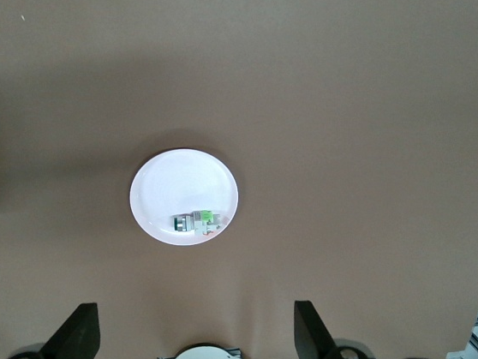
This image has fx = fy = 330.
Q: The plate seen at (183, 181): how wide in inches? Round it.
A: 7 in
